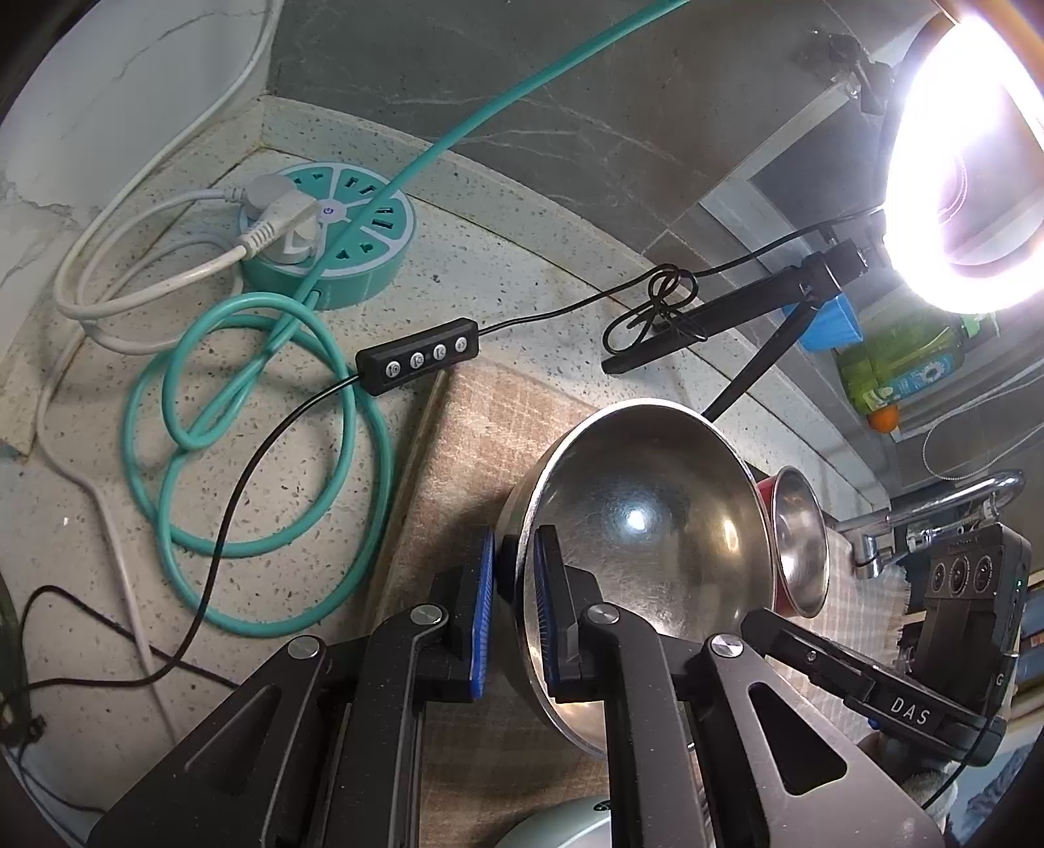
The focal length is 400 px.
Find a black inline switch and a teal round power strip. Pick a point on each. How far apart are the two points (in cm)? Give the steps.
Black inline switch: at (385, 366), depth ≈ 18.1 cm
Teal round power strip: at (360, 269), depth ≈ 19.9 cm
Offset in the image plane ≈ 6.5 cm
Depth offset = 19.9 − 18.1 = 1.8 cm
Distance = √(offset in the image plane² + depth offset²) = √(6.5² + 1.8²) = 6.7 cm
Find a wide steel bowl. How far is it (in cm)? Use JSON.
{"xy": [650, 501], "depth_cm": 18.0}
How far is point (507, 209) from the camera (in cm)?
27.9
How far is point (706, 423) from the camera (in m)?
0.168
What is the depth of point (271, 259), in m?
0.167
